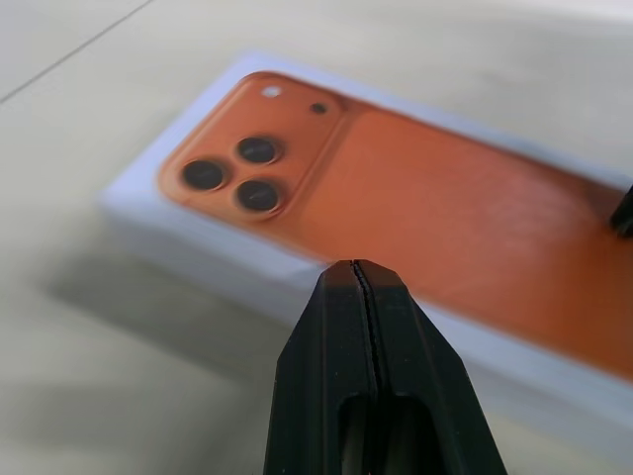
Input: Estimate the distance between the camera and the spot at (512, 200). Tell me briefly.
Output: Its depth is about 12.1 centimetres.
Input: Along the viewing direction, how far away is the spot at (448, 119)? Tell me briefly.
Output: It's 14.3 centimetres away.
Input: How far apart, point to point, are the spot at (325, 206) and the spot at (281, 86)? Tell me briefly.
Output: Roughly 5.6 centimetres.
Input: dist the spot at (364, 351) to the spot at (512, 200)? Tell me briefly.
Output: Roughly 8.5 centimetres.
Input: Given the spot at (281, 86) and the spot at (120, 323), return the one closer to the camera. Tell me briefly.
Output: The closer one is the spot at (120, 323).
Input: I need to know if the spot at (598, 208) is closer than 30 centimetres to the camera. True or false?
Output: True
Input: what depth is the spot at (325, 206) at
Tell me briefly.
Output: About 11.6 centimetres from the camera.
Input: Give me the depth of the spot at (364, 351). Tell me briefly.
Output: It's about 6.2 centimetres away.
